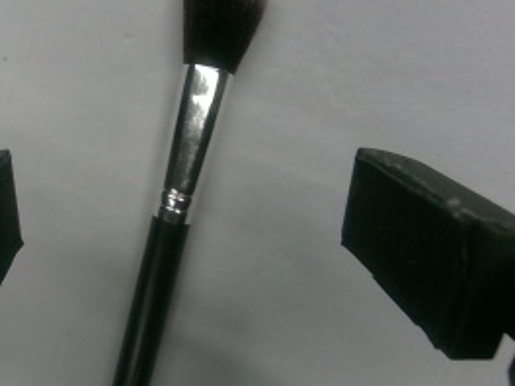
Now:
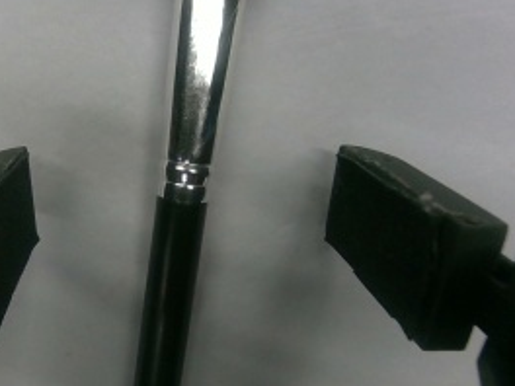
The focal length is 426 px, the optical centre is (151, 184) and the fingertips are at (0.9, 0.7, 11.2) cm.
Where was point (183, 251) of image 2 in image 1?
[166, 259]
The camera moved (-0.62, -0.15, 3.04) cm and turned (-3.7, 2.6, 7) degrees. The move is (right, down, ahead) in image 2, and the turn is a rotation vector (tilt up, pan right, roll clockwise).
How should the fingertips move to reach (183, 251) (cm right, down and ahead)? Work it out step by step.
Match in image 1: (166, 259)
Lens distortion: small
Without the rotation = (166, 259) rotated by (3.7, -2.6, -7) degrees = (154, 230)
Shift in x = 154 − 183 = -29 px
Pixels from centre = 154 − 151 = 3 px
Depth = (focal length × move right − pixels from centre × move ahead) ÷ shift = (426 × (-0.62) − 3 × 3.04) ÷ (-29) = (-264.12 − 9.12) ÷ (-29) = -273.24 ÷ (-29) = 9.4 cm
Right of the camera = (x − centre x) × depth ÷ focal length = (183 − 151) × 9.4 ÷ 426 = 0.7 cm
Down from the camera = (y − centre y) × depth ÷ focal length = (251 − 184) × 9.4 ÷ 426 = 1.5 cm
From the fingertips = (right, down, depth) − fingertips = (0.7, 1.5, 9.4) − (0.9, 0.7, 11.2) = (-0.2, 0.8, -1.8) cm
Between the fingers? yes
